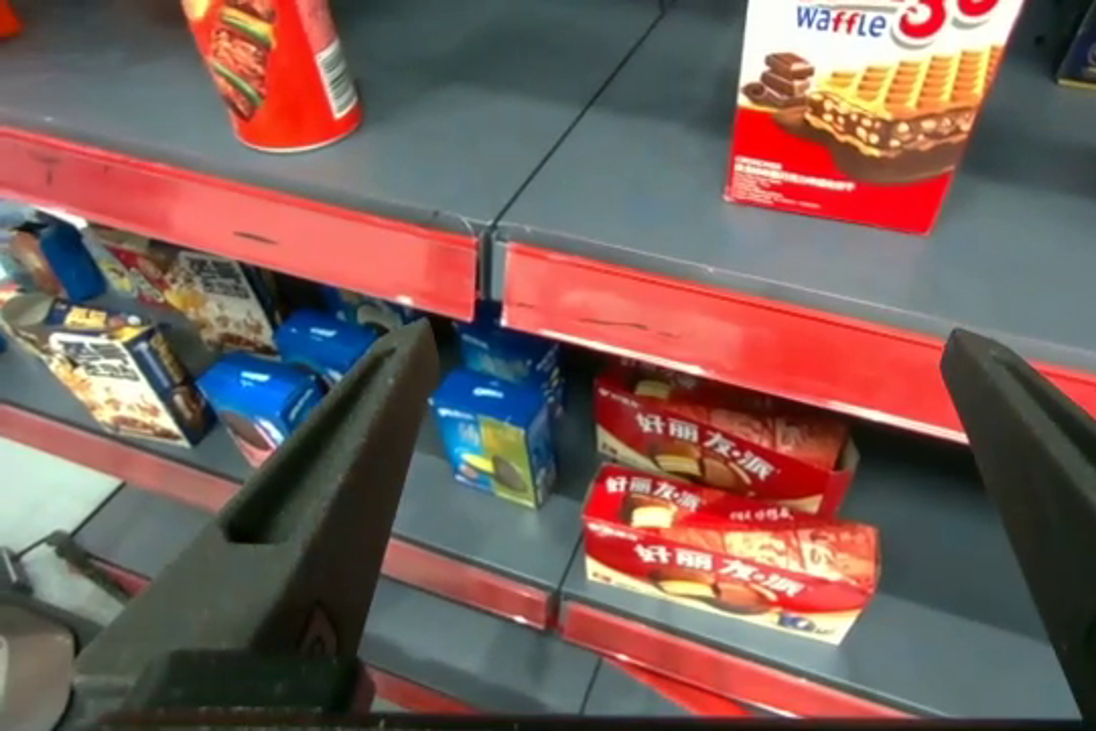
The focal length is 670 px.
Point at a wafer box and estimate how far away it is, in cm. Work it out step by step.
Pixel: (863, 92)
Edges: (738, 92), (974, 118)
Span in the image = sqrt((974 - 738)^2 + (118 - 92)^2) = 237 px
Physical span: about 9.8 cm
Distance = focal length * physical span / span in the image = 670 * 9.8 / 237 = 27.7 cm
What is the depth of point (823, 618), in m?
0.564
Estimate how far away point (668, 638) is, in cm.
60.6
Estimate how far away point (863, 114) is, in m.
0.281
